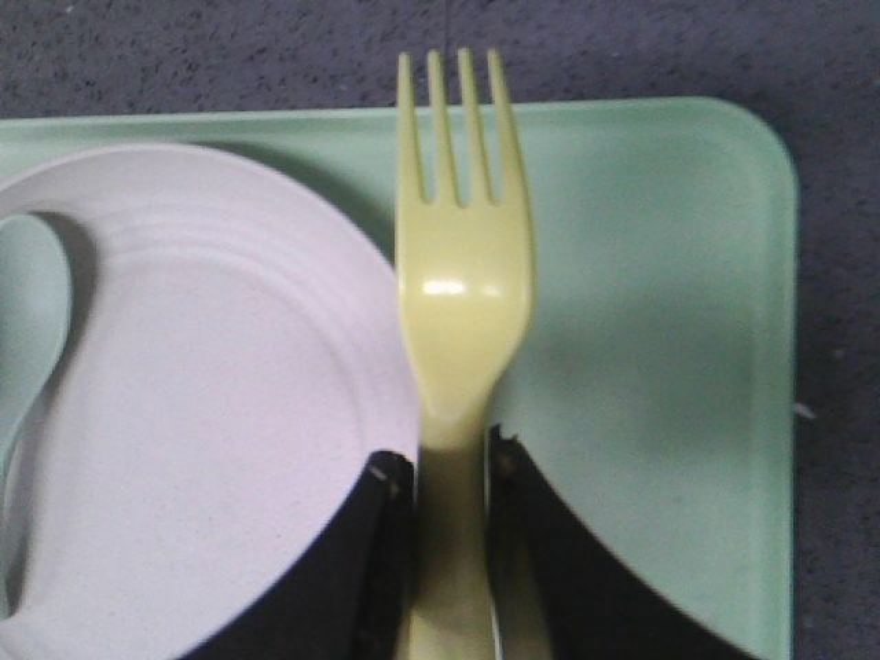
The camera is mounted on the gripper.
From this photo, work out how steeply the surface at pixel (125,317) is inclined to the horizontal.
1 degree.
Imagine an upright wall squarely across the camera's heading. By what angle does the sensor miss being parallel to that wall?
83 degrees.
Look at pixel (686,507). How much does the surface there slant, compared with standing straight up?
90 degrees.
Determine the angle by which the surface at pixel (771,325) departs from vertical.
57 degrees.
